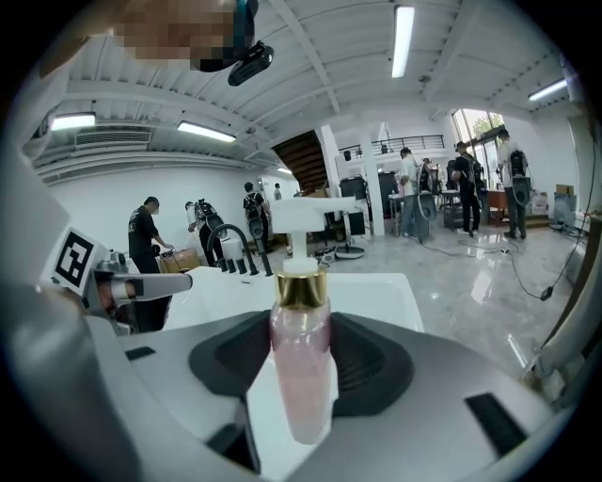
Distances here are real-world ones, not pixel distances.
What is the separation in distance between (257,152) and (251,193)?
49.20 inches

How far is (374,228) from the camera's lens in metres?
2.802

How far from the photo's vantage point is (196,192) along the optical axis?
2.875 metres

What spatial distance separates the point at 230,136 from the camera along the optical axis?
7.069 ft

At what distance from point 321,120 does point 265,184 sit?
2.904 meters

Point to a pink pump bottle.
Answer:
(301, 367)

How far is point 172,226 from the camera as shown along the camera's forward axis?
241.6 centimetres

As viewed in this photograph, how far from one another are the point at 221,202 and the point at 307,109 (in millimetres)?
3101

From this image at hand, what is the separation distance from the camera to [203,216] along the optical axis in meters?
2.148

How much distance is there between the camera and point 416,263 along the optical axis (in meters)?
1.492

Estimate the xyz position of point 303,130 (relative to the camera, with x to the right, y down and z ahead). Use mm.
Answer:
(13, -2556, 2755)

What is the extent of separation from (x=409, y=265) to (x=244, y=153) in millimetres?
4605

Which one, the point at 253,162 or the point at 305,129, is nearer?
the point at 305,129

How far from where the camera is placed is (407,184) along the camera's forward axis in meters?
1.884

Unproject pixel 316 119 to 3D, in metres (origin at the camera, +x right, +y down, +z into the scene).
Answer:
(0.292, -2.624, 2.462)

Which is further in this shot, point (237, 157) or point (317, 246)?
point (237, 157)

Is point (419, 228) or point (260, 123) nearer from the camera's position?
point (419, 228)

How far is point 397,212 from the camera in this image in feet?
8.777
